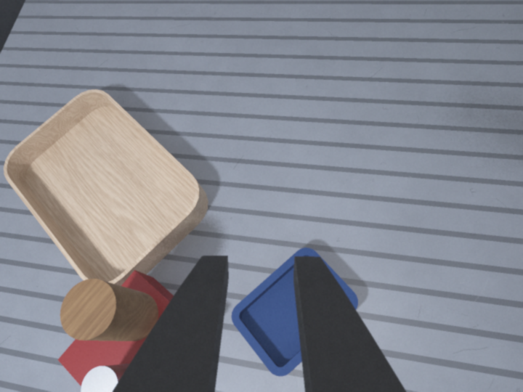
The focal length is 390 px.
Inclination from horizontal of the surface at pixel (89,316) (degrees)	0 degrees
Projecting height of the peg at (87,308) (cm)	6.6 cm
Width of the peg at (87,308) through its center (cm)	3.7 cm
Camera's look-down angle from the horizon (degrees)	67 degrees
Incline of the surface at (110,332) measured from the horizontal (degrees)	90 degrees
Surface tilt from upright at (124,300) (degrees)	0 degrees
